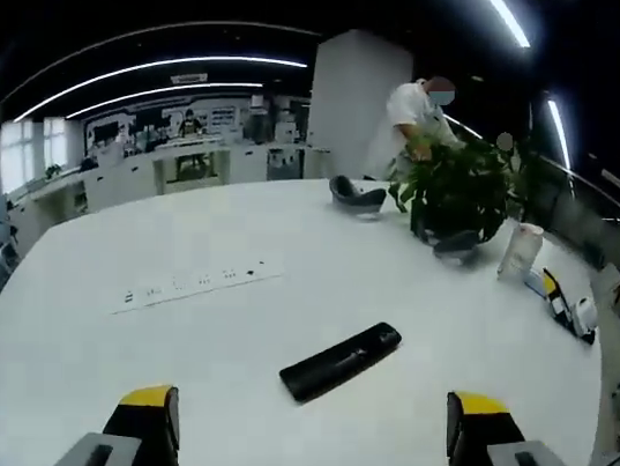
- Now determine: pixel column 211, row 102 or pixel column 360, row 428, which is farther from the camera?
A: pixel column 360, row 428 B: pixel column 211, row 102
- B: pixel column 211, row 102
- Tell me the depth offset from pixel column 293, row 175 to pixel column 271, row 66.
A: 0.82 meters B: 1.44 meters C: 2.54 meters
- A: 0.82 meters
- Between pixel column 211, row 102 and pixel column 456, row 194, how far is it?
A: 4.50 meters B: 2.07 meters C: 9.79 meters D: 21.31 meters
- A: 4.50 meters
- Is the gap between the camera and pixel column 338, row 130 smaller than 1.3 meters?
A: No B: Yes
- A: No
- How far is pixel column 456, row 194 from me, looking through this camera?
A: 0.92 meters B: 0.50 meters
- B: 0.50 meters
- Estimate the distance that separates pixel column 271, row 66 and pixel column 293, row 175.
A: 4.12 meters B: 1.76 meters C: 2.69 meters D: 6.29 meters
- C: 2.69 meters
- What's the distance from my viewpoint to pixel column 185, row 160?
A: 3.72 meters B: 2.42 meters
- A: 3.72 meters
